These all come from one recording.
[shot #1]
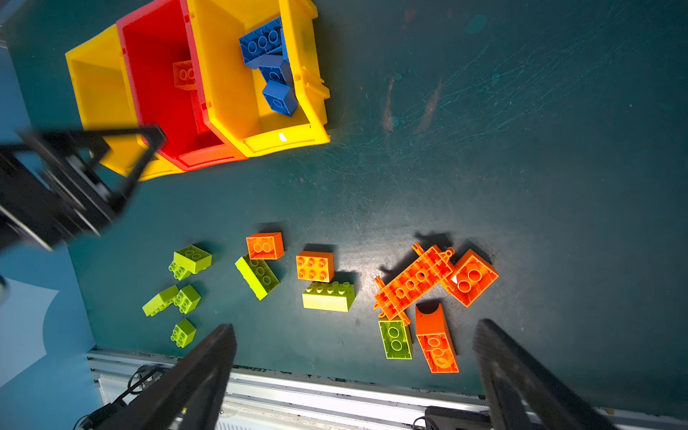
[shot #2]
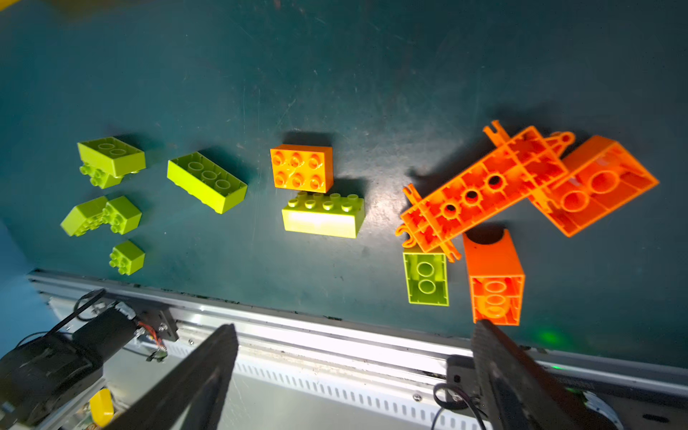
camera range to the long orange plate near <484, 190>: 16.4 centimetres.
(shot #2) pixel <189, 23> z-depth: 20.0 centimetres.
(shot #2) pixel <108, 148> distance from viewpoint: 25.8 centimetres.
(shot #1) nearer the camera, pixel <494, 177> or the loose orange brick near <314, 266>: Pixel <494, 177>.
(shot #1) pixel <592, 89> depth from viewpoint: 22.0 centimetres.
